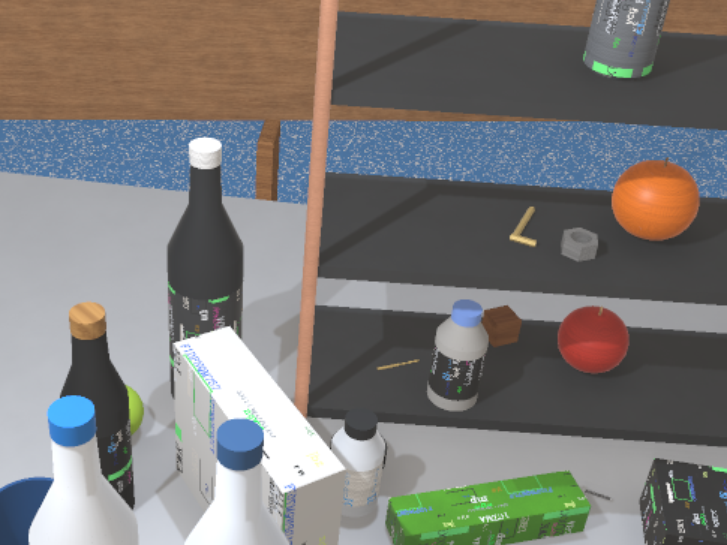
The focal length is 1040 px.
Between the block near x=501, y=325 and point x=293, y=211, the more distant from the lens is point x=293, y=211.
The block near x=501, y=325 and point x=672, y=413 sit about two hundred three millimetres from each other.
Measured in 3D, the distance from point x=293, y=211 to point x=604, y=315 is four hundred seventy-four millimetres.
